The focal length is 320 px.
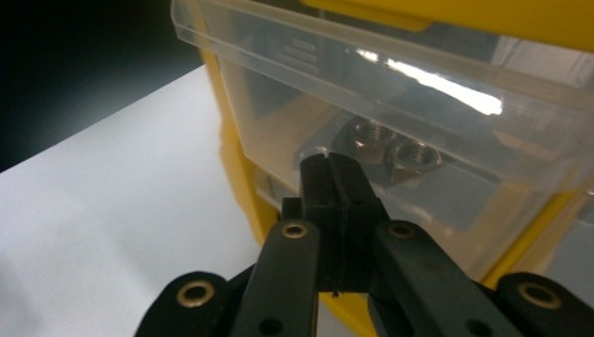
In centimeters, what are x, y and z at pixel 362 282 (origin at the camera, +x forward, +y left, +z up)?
(8.4, -1.7, -3.0)

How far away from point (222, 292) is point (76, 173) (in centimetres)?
36.0

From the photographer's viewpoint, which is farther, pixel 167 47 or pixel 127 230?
pixel 167 47

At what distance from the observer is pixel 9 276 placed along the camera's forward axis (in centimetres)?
26.3

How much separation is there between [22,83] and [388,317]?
0.46 meters

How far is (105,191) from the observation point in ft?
1.04

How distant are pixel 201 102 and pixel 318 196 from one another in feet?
1.18

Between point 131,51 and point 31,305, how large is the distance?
32.4 cm

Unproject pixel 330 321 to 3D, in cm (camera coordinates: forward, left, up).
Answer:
(21.8, -2.3, -10.6)

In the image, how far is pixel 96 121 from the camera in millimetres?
425

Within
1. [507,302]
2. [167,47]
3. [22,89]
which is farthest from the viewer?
[167,47]

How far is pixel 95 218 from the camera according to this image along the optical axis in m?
0.30

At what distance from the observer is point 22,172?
0.35m

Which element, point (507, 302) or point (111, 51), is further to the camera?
point (111, 51)

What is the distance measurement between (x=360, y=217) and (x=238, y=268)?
194mm

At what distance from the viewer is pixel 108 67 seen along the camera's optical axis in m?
0.42

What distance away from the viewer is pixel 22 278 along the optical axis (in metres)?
0.26

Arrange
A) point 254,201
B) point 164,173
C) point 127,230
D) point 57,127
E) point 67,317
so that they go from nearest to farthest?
1. point 254,201
2. point 67,317
3. point 127,230
4. point 164,173
5. point 57,127

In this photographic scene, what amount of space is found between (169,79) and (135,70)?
5.0 centimetres

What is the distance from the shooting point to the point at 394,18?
75 millimetres

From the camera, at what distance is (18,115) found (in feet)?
1.21

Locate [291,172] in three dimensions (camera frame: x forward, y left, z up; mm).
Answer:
(150, 3, -2)

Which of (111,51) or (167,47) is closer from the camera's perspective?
(111,51)
